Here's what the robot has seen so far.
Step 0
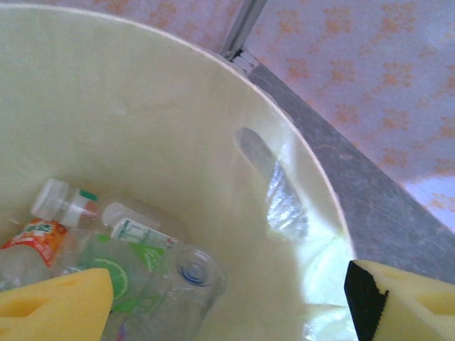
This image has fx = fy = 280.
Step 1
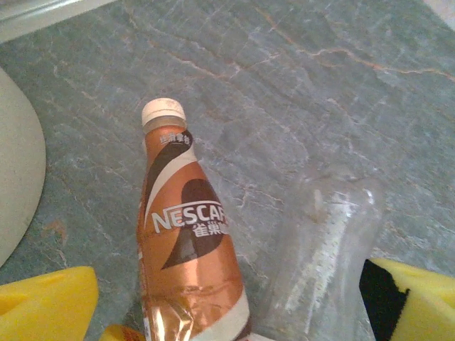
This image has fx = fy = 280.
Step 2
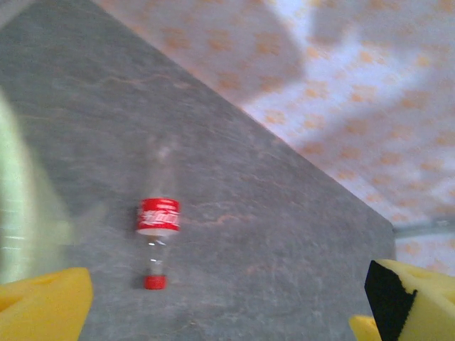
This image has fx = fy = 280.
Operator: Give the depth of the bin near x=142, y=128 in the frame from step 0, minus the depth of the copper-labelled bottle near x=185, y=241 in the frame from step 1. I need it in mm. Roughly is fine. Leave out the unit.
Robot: 86
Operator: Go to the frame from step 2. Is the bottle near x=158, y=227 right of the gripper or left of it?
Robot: left
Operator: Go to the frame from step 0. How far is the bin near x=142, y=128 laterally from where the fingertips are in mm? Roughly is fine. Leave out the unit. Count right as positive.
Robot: -72
